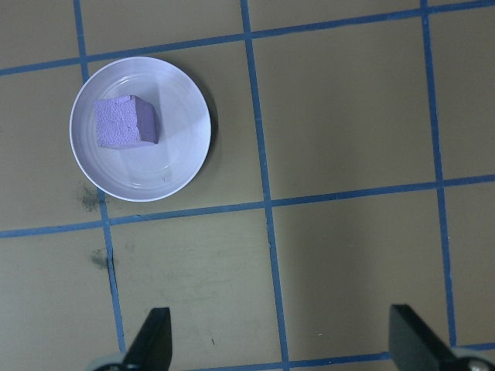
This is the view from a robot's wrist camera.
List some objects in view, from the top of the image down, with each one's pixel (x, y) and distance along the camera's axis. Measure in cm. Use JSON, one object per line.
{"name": "purple foam block", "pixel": [127, 121], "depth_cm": 45.1}
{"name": "white plate", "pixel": [158, 171], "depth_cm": 51.5}

